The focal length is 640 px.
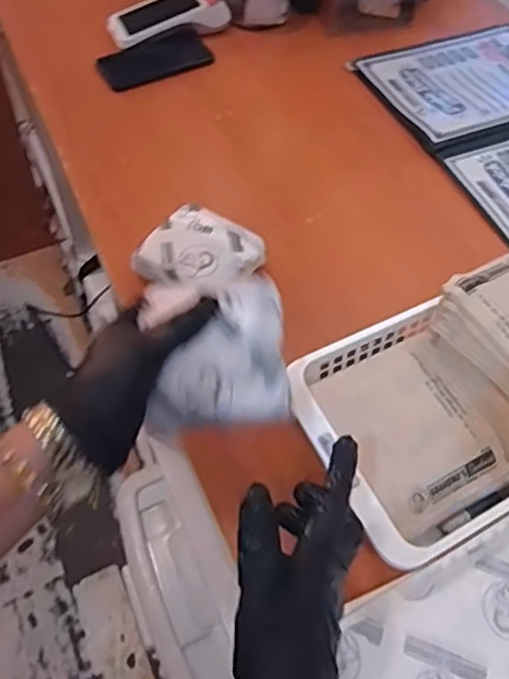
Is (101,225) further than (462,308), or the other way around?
(101,225)

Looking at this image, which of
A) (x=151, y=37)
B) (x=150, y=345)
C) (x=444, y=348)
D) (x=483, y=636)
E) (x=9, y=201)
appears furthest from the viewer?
(x=9, y=201)

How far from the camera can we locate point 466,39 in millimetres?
985

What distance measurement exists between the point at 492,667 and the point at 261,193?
0.55 meters

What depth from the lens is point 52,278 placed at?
189.7 centimetres

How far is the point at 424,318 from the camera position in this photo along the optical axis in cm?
63.5

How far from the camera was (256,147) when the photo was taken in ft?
2.79

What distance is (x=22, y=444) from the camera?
1.394ft

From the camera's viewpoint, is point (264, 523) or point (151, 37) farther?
point (151, 37)

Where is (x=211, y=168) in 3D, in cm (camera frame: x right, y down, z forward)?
(-5.6, -22.7, 83.5)

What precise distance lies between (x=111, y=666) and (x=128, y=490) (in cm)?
44.4

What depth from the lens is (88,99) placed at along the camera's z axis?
2.876 feet

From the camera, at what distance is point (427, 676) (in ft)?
1.68

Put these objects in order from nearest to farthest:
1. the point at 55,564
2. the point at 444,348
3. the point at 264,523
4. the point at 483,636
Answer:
the point at 264,523, the point at 483,636, the point at 444,348, the point at 55,564

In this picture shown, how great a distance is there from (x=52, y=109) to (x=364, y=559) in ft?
2.28

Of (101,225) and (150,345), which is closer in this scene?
(150,345)

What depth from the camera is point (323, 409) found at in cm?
57.7

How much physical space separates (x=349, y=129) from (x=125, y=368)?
550 mm

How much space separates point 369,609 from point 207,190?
519mm

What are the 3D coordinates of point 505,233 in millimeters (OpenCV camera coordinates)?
(308, -130, 766)

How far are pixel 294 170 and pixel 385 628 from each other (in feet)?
1.75

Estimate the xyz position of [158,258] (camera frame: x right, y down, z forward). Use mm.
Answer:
(-101, -87, 680)

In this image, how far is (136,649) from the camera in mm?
1364
